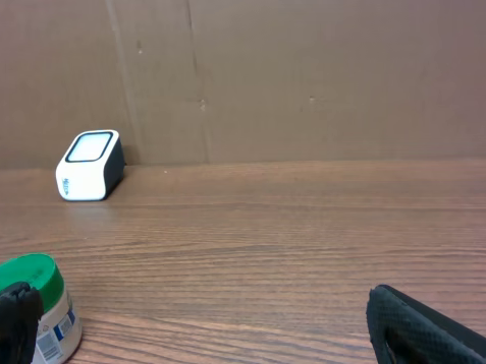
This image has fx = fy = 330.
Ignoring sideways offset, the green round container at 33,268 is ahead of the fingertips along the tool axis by 14.7 centimetres.
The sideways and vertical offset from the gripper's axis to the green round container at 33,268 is 15.0 centimetres to the left and 11.2 centimetres down.
